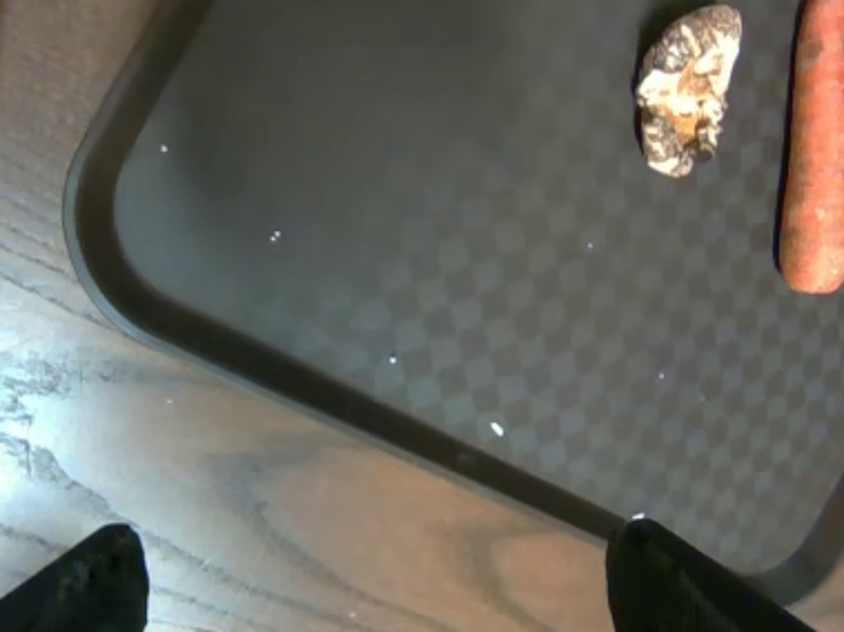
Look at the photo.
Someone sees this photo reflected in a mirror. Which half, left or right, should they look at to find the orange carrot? left
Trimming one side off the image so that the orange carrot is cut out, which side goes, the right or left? right
